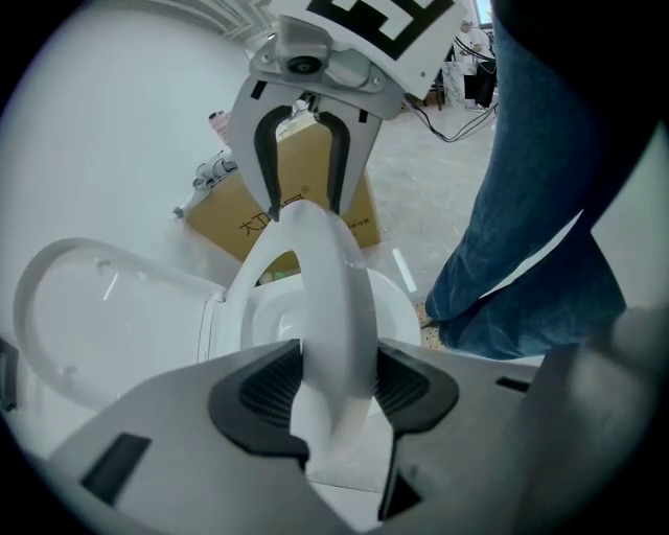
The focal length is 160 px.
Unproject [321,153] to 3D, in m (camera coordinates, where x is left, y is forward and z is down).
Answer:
(0.033, 0.439, -0.363)

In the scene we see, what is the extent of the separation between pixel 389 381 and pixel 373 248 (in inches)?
32.63

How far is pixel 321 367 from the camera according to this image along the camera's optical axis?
0.075 m

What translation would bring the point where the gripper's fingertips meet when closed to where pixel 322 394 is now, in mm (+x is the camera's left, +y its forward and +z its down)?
(13, -41, 15)

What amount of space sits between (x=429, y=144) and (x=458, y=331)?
169.1 centimetres

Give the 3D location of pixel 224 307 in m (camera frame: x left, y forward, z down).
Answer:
(0.323, 0.411, 0.125)

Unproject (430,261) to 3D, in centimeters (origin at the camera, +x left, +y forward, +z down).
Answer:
(-50.0, 72.5, -2.2)

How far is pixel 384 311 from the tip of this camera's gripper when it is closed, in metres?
0.216

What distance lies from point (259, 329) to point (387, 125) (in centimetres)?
252.8

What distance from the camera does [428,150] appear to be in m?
1.123

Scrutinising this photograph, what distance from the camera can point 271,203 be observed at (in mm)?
122

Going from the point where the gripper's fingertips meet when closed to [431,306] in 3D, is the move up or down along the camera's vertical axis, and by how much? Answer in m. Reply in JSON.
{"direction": "down", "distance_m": 0.105}

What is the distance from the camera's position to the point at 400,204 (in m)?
0.938

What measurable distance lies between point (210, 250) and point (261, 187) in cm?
81.0

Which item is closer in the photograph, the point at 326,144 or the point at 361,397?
the point at 361,397

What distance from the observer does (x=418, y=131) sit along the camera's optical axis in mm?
1346

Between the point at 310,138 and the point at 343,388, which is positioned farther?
the point at 310,138

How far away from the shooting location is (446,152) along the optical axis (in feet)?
3.440

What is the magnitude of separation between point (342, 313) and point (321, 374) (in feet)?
0.115

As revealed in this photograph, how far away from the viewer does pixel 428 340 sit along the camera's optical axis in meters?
0.520

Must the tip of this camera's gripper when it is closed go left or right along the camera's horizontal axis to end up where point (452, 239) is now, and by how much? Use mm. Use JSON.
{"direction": "right", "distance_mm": 649}

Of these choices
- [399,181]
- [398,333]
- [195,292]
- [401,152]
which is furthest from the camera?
[401,152]

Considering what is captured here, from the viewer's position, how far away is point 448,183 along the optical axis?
891 millimetres

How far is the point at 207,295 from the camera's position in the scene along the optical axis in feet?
1.332

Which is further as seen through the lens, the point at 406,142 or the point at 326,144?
the point at 406,142

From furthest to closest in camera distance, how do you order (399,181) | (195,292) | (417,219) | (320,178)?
(399,181), (417,219), (320,178), (195,292)

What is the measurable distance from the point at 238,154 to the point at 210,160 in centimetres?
60.2
